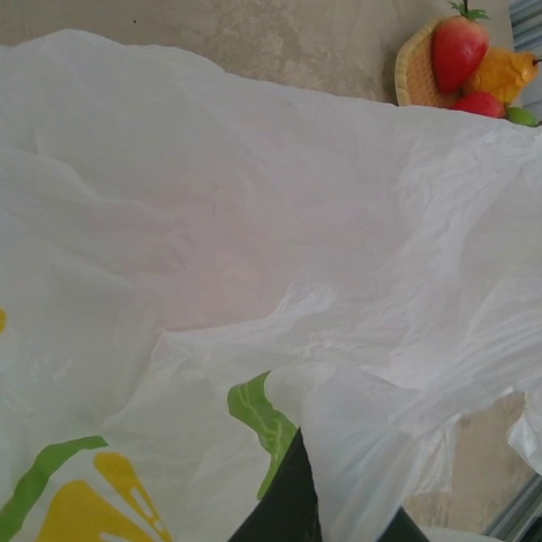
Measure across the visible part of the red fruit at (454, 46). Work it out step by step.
Actual size: about 5.6 cm
Endpoints: (434, 33), (480, 63)
Size in pixels = sqrt((480 - 434)^2 + (63 - 33)^2) = 55 px
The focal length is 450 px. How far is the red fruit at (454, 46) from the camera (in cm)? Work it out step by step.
Distance from the camera = focal length * actual size / size in pixels = 450 * 5.6 / 55 = 45.8 cm
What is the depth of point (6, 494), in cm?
16.1
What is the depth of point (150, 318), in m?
0.214
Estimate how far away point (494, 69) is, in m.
0.479
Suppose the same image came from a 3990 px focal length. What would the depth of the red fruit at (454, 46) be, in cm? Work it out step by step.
Distance from the camera = focal length * actual size / size in pixels = 3990 * 5.6 / 55 = 406.3 cm
